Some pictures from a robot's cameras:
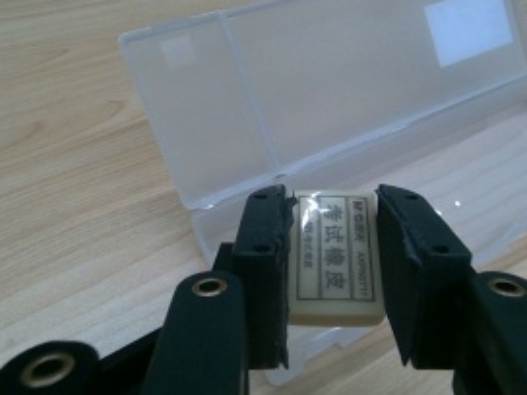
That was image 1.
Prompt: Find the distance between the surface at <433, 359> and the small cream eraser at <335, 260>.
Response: Roughly 0.028 meters.

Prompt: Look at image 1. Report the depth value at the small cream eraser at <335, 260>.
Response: Estimated at 0.092 meters.

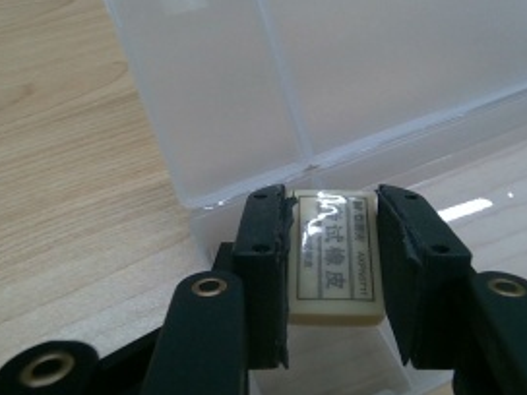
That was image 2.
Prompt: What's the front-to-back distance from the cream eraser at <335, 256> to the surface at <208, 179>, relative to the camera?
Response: 0.038 meters.

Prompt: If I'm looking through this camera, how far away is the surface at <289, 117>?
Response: It's 0.135 meters away.

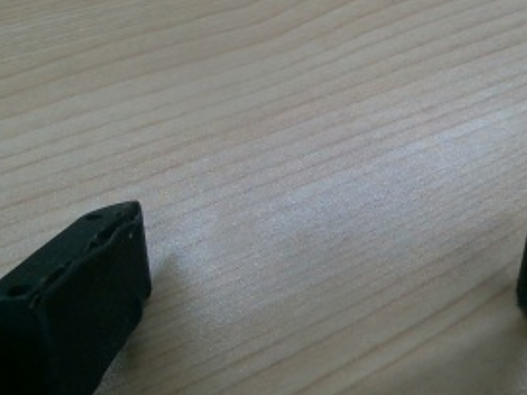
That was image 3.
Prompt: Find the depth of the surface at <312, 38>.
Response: 0.137 meters from the camera.

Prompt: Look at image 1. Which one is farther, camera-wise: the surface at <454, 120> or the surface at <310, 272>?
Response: The surface at <454, 120> is farther.

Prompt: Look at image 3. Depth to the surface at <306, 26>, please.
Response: Roughly 0.140 meters from the viewpoint.

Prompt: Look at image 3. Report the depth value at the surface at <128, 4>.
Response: Approximately 0.149 meters.

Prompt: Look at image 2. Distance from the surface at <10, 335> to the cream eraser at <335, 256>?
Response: Just about 0.105 meters.

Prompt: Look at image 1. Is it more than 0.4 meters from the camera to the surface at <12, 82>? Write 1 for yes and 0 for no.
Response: 0

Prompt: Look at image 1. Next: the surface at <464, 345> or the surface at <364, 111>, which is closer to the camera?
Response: The surface at <464, 345>, I think.

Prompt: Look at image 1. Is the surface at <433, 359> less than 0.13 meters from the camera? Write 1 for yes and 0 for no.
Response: 1

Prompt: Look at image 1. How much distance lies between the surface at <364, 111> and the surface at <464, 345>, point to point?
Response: Somewhere around 0.144 meters.

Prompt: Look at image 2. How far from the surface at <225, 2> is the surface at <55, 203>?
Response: Roughly 0.095 meters in a straight line.

